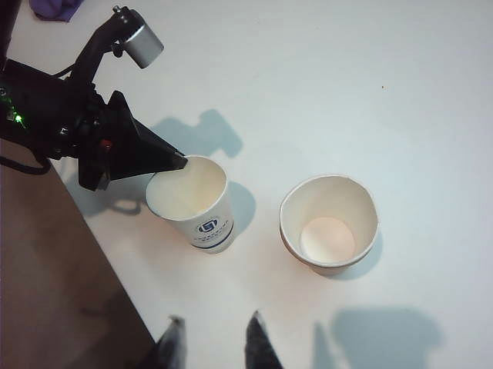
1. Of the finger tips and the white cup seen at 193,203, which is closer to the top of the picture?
The white cup seen at 193,203.
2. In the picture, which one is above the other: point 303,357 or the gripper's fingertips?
The gripper's fingertips.
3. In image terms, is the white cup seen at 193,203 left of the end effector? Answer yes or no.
yes
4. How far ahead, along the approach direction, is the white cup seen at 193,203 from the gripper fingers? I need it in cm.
23.0 cm forward.
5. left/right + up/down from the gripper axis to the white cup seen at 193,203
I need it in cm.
5.4 cm left, 12.2 cm down.
